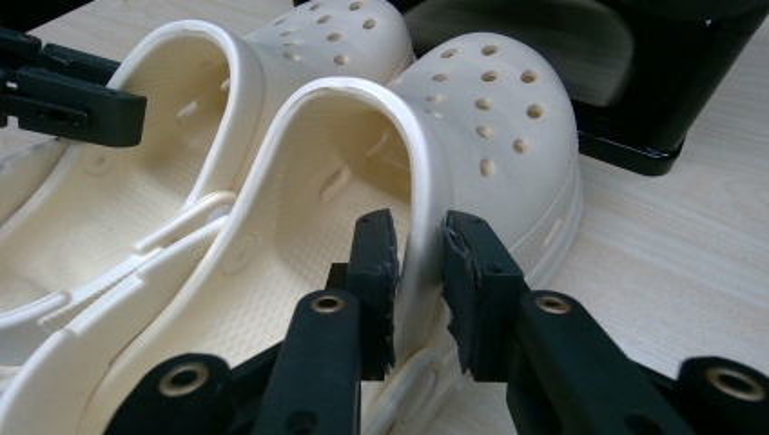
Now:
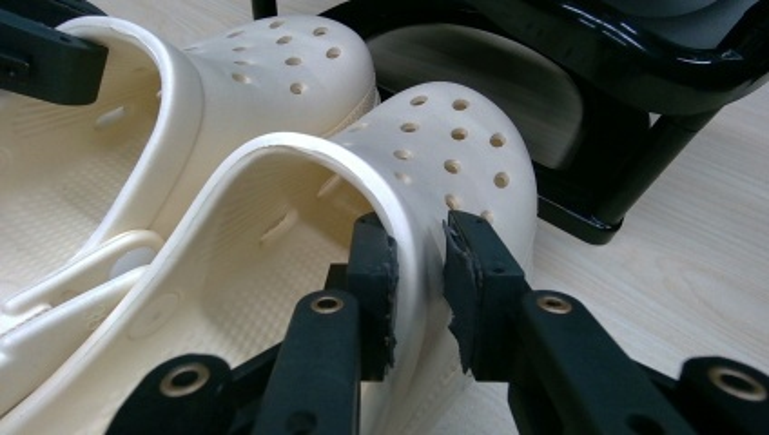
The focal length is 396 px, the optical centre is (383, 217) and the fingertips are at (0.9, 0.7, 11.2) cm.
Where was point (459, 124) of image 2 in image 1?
[489, 67]
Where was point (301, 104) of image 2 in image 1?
[344, 73]
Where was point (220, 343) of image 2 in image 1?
[294, 281]
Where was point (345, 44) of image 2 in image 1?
[379, 14]
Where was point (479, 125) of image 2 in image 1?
[510, 66]
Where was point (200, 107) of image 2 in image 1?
[261, 84]
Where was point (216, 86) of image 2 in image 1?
[272, 64]
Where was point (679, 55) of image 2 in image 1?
out of view
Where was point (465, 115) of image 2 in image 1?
[494, 58]
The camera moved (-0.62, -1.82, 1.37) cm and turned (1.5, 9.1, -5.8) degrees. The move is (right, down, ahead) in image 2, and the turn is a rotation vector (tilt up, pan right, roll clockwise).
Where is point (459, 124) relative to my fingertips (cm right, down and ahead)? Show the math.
Match in image 1: (489, 67)
Lens distortion: small
Corrected for the turn = (489, 67) rotated by (-1.5, -9.1, 5.8) degrees = (437, 91)
Shift in y = 91 - 124 = -33 px
Pixels from centre = 91 - 217 = -126 px
Depth = (focal length × move down - pixels from centre × move ahead) / shift = (396 × (-1.82) - (-126) × 1.37) / (-33) = (-720.72 - (-172.62)) / (-33) = -548.1 / (-33) = 16.6 cm
Right of the camera = (x - centre x) × depth / focal length = (459 - 383) × 16.6 / 396 = 3.2 cm
Down from the camera = (y - centre y) × depth / focal length = (124 - 217) × 16.6 / 396 = -3.9 cm
Offset = (right, down, depth) - fingertips = (3.2, -3.9, 16.6) - (0.9, 0.7, 11.2) = (2.3, -4.6, 5.4) cm
Between the fingers? no
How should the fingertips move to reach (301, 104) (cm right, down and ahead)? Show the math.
Match in image 1: (344, 73)
Lens distortion: small
Corrected for the turn = (344, 73) rotated by (-1.5, -9.1, 5.8) degrees = (294, 75)
Shift in y = 75 - 104 = -29 px
Pixels from centre = 75 - 217 = -142 px
Depth = (focal length × move down - pixels from centre × move ahead) / shift = (396 × (-1.82) - (-142) × 1.37) / (-29) = (-720.72 - (-194.54)) / (-29) = -526.18 / (-29) = 18.1 cm
Right of the camera = (x - centre x) × depth / focal length = (301 - 383) × 18.1 / 396 = -3.7 cm
Down from the camera = (y - centre y) × depth / focal length = (104 - 217) × 18.1 / 396 = -5.2 cm
Offset = (right, down, depth) - fingertips = (-3.7, -5.2, 18.1) - (0.9, 0.7, 11.2) = (-4.6, -5.9, 6.9) cm
Between the fingers? no
